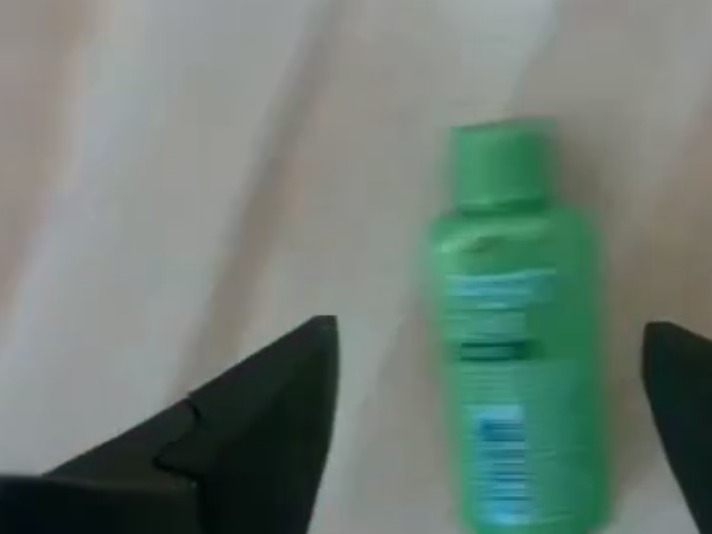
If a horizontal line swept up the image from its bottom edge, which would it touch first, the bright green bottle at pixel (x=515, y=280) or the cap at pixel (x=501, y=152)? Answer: the bright green bottle
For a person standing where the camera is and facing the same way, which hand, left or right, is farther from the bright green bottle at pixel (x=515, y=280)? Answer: left
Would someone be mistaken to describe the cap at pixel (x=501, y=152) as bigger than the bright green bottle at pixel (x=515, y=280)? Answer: yes
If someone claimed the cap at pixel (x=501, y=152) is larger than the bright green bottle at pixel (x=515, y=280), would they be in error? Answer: yes
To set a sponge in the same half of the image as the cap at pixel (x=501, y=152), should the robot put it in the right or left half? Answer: right
